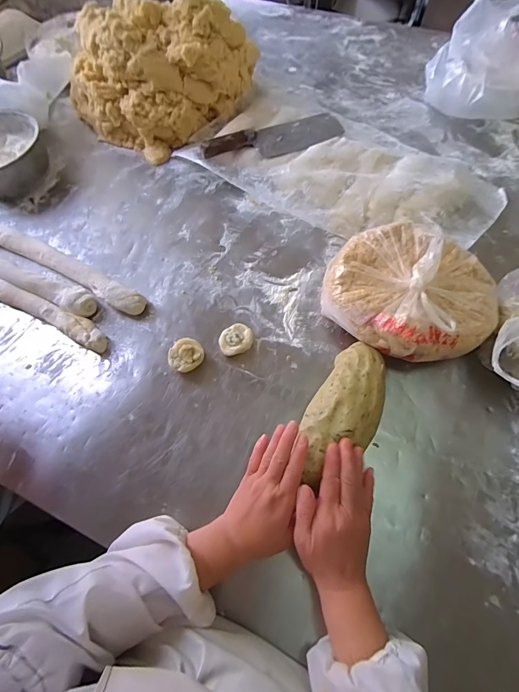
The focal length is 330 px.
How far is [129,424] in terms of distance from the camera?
48.4 cm

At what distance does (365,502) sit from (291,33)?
3.970ft

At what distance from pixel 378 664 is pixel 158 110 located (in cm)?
90.9

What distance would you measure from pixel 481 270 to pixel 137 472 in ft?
1.84

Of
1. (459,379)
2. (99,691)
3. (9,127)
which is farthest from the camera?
(9,127)

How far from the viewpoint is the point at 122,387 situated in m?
0.51

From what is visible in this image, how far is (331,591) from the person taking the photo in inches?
14.07

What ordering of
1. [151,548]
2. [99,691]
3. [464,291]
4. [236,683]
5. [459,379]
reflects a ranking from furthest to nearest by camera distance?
[459,379] > [464,291] > [151,548] > [236,683] > [99,691]

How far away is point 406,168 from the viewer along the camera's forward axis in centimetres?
62.6

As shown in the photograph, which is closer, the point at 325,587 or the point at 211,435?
the point at 325,587

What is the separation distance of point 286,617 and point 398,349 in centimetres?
45.5

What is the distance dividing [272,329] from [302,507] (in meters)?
0.27

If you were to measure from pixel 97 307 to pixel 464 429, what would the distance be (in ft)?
2.03

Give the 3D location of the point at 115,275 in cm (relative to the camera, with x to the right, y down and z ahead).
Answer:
(-26.5, -12.9, 59.8)

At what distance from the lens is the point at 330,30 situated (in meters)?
0.93

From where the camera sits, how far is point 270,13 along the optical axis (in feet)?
3.24

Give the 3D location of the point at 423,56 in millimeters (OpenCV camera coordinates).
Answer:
(433, -763, 859)

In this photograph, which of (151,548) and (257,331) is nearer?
(151,548)

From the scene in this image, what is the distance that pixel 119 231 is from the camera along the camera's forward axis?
25.09 inches

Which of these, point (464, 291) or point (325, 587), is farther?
point (464, 291)

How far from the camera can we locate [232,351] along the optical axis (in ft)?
1.70

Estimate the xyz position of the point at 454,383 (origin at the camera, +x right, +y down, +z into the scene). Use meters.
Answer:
(0.304, 0.059, 0.507)

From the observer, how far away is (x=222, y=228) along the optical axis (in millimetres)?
635
